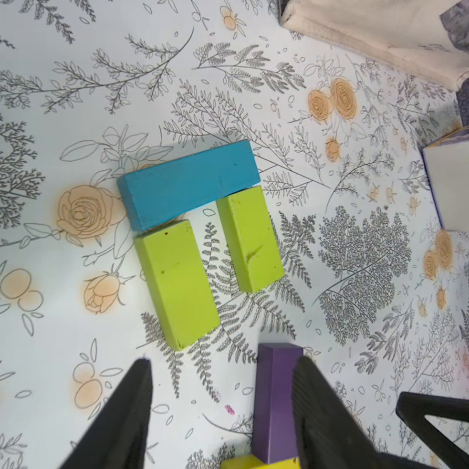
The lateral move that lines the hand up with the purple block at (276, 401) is 1.4in right.
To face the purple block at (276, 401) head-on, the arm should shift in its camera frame down.
